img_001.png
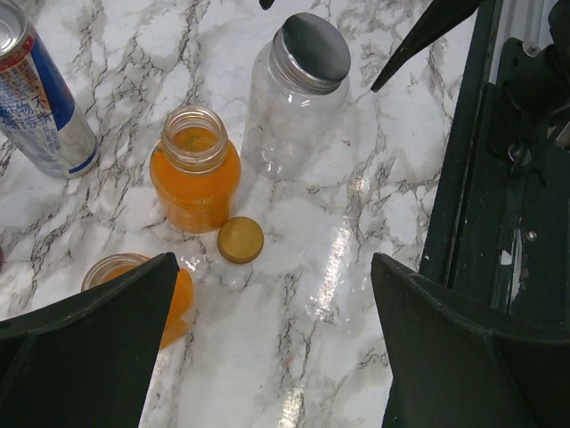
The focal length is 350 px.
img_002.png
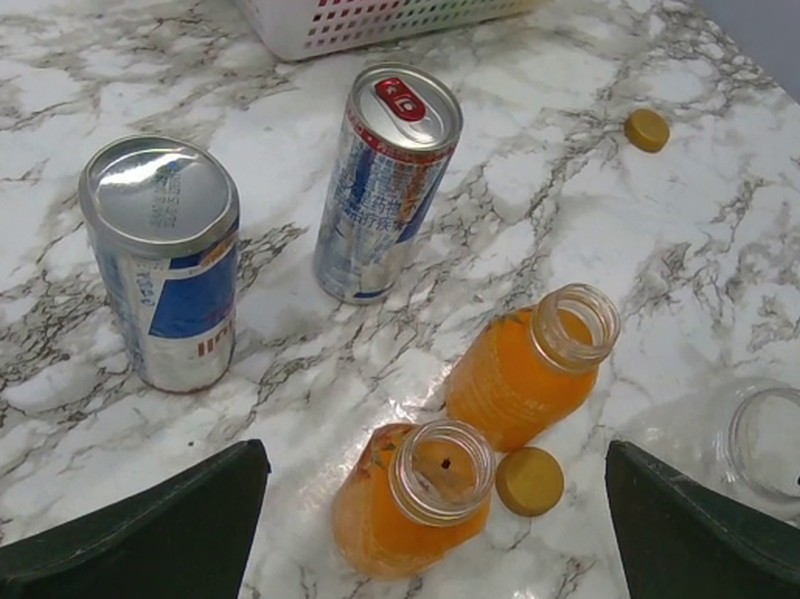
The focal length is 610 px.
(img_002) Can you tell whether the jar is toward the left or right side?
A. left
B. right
B
